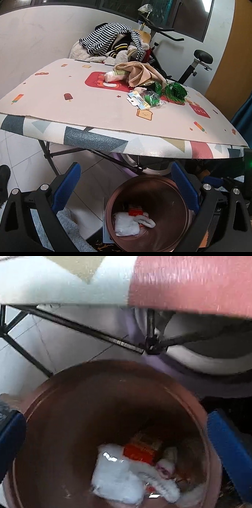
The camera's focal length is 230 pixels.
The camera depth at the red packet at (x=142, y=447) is 15.9 inches.
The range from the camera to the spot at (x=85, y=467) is 16.8 inches.
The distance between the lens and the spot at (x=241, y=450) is 3.2 inches.
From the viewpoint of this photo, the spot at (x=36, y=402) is 11.1 inches away.
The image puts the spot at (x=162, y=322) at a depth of 16.3 inches.
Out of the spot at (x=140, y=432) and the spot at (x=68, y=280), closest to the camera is the spot at (x=68, y=280).
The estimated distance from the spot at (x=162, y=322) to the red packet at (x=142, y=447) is 9.3 inches.
